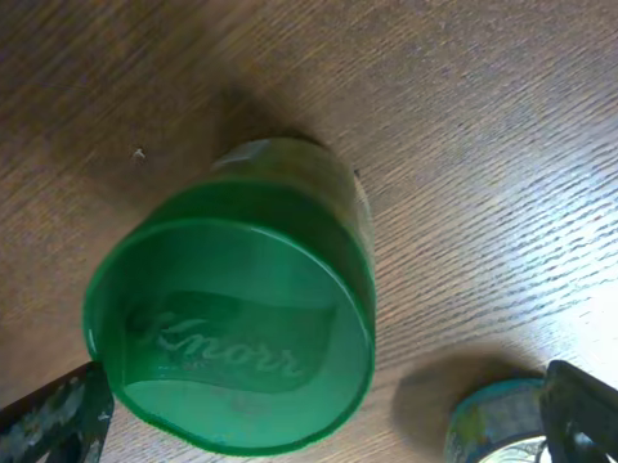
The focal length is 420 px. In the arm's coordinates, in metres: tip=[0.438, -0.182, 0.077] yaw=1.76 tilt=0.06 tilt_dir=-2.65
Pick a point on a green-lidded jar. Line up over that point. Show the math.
Green-lidded jar: pixel (237, 320)
Spot straight below the gripper: (328, 383)
Gap right in the picture: about -0.020 m
Gap up in the picture: about 0.017 m
Picture right, in the arm's axes = (cos(yaw), sin(yaw)) = (cos(1.76), sin(1.76)) = (-0.188, 0.982)
Picture up, in the arm's axes = (-sin(yaw), cos(yaw)) = (-0.982, -0.188)
Move = gap right * picture right + gap up * picture up = -0.020 * (-0.188, 0.982) + 0.017 * (-0.982, -0.188) = (-0.013, -0.023) m
Goal = tip + move = (0.438, -0.182) + (-0.013, -0.023) = (0.425, -0.205) m
Distance to move = sqrt((-0.013)^2 + (-0.023)^2) = 0.026 m
Lined up before the move (within 0.02 m)? 0.026 >= 0.02, so no
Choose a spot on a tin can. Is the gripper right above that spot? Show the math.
Tin can: pixel (502, 418)
Spot straight below the gripper: (328, 383)
Gap right in the picture: about 0.073 m
Gap up in the picture: about -0.074 m
Picture right, in the arm's axes = (cos(yaw), sin(yaw)) = (cos(1.76), sin(1.76)) = (-0.188, 0.982)
Picture up, in the arm's axes = (-sin(yaw), cos(yaw)) = (-0.982, -0.188)
Move = gap right * picture right + gap up * picture up = 0.073 * (-0.188, 0.982) + (-0.074) * (-0.982, -0.188) = (0.059, 0.086) m
Goal = tip + move = (0.438, -0.182) + (0.059, 0.086) = (0.497, -0.096) m
Distance to move = sqrt(0.059^2 + 0.086^2) = 0.104 m
Lined up (within 0.02 m)? 0.104 >= 0.02, so no
